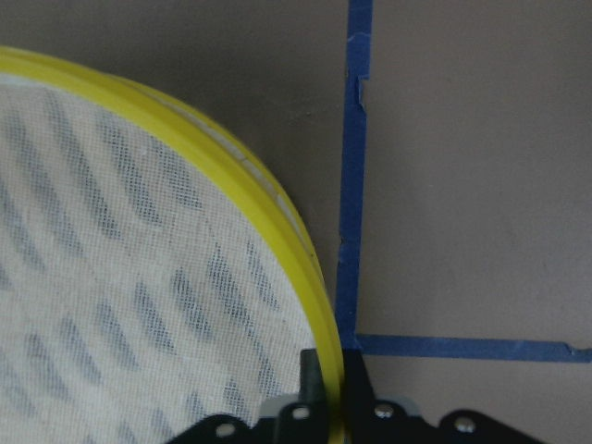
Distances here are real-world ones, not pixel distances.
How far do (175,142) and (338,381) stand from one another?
85 mm

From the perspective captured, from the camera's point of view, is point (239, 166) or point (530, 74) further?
point (530, 74)

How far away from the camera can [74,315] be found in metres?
0.170

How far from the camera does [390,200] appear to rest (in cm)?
19.0

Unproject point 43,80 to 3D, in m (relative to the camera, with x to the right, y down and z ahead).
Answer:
(-0.072, -0.039, 0.119)

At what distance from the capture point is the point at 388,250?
0.635 feet

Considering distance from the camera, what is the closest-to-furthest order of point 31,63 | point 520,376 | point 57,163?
1. point 31,63
2. point 57,163
3. point 520,376

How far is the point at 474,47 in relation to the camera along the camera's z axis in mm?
179

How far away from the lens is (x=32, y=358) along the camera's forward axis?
17.2cm

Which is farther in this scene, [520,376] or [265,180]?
[520,376]

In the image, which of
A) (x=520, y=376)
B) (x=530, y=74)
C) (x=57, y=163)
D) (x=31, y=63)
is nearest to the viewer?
(x=31, y=63)

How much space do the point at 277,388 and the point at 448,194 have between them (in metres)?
0.109

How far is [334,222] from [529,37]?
0.369ft

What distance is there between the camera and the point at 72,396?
17.3 cm

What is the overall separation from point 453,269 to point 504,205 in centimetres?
3.6

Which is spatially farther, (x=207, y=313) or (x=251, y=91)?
(x=251, y=91)

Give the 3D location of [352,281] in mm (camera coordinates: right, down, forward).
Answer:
(24, 29, 196)

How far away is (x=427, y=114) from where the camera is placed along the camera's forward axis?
0.603 feet

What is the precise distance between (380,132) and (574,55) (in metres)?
0.086

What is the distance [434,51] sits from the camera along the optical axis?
7.08 inches

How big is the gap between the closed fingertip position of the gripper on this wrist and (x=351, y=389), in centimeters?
3.3

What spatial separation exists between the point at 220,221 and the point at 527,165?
0.438 feet

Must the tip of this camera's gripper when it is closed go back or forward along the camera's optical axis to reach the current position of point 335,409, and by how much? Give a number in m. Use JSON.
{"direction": "back", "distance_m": 0.029}

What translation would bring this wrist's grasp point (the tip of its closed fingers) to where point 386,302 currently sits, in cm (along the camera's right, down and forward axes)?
(2.8, -2.1, 3.8)

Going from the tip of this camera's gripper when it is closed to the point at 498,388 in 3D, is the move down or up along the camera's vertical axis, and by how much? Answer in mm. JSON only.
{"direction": "down", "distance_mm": 21}

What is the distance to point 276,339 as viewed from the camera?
15.8cm

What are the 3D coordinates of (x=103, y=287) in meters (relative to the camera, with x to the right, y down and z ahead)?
(-0.077, 0.027, 0.166)
